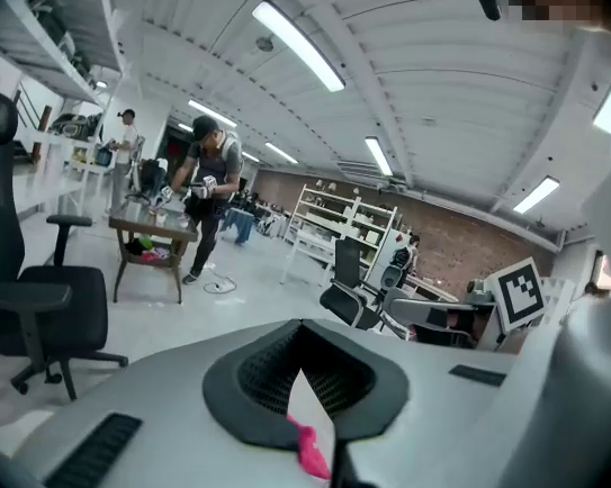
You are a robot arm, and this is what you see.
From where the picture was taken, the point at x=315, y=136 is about 364.4 cm away.
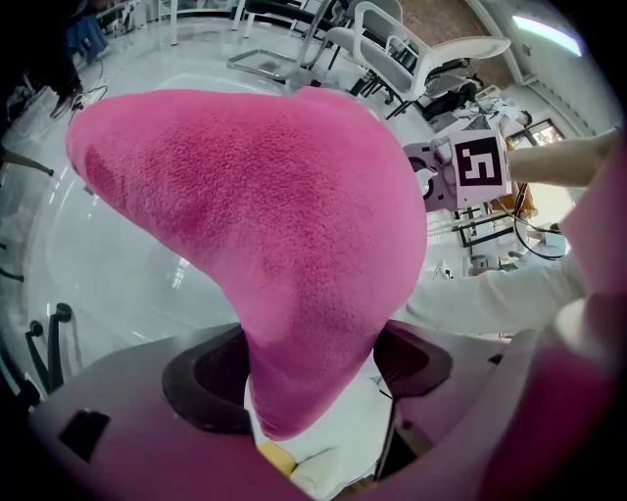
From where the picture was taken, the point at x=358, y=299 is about 6.8 cm away.
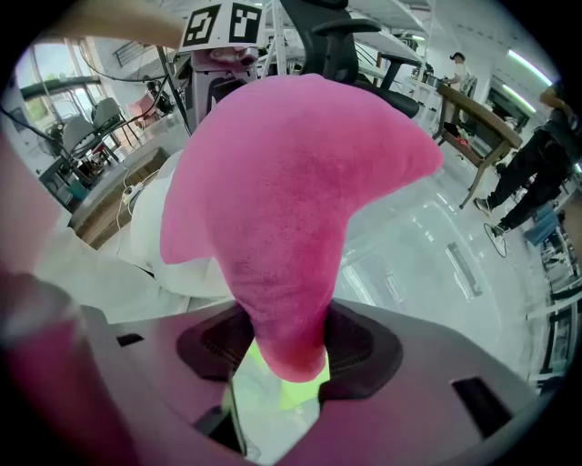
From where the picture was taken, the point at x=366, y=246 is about 51.6 cm away.
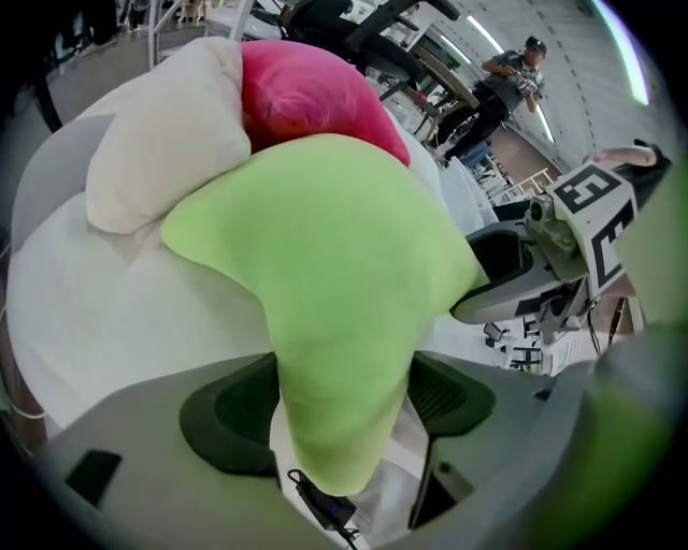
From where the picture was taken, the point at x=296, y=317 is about 7.5 cm away.
